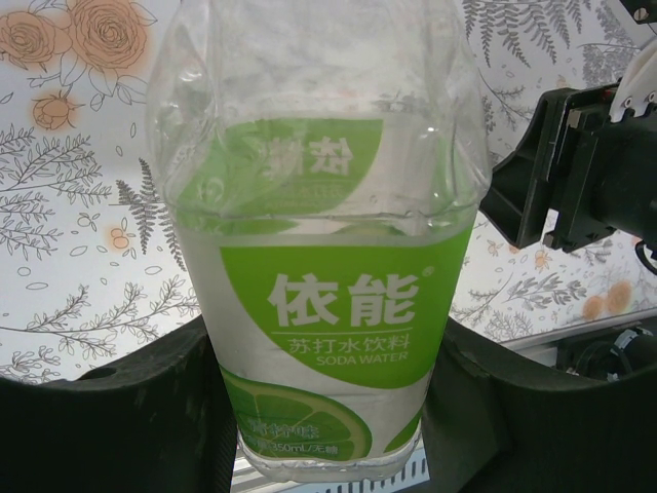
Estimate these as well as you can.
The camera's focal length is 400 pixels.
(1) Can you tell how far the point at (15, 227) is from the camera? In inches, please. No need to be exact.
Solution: approx. 9 inches
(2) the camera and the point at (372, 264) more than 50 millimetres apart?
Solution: yes
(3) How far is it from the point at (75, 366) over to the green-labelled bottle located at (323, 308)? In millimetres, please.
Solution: approx. 262 millimetres
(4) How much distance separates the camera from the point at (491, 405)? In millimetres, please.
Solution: approx. 62 millimetres
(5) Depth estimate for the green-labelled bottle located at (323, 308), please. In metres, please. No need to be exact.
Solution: approx. 0.07 metres
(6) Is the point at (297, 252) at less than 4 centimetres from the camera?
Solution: no
